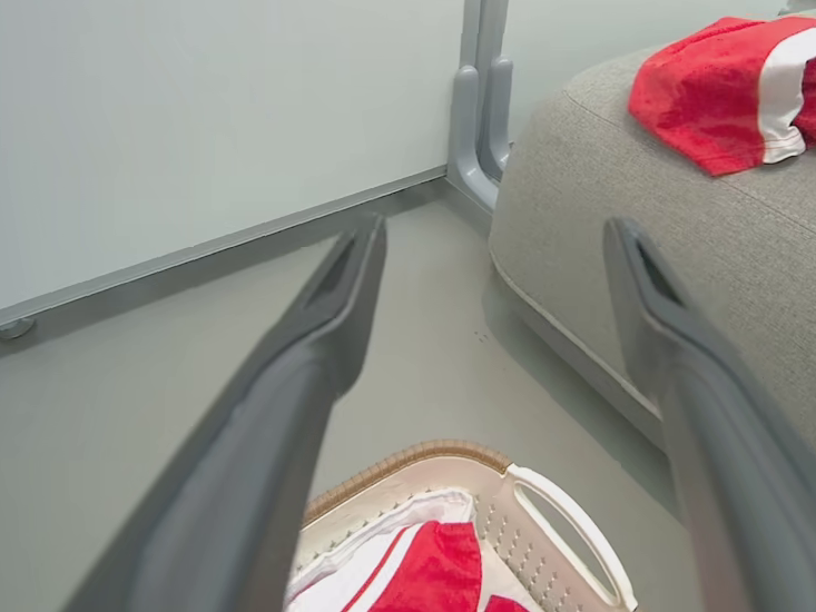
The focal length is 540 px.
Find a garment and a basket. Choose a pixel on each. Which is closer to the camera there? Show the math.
Garment: pixel (758, 85), depth ≈ 39.0 cm
Basket: pixel (446, 463), depth ≈ 43.9 cm
Compare the depths: 39.0 < 43.9
Answer: garment
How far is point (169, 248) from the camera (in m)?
0.659
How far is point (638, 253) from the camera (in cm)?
10.5
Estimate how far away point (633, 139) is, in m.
0.472
